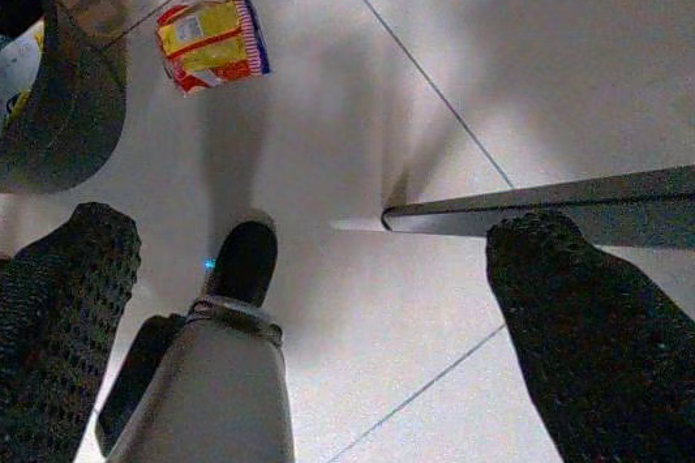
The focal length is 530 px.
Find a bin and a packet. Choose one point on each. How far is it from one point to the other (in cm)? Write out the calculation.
Bin: at (56, 101), depth ≈ 41.3 cm
Packet: at (211, 39), depth ≈ 58.7 cm
Offset across the image ≈ 13.9 cm
Depth offset = 58.7 - 41.3 = 17.4 cm
Total distance = sqrt(offset across the image^2 + depth offset^2) = sqrt(13.9^2 + 17.4^2) = 22.3 cm
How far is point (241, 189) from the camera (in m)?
0.609
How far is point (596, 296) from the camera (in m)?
0.072
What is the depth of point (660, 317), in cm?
6.4
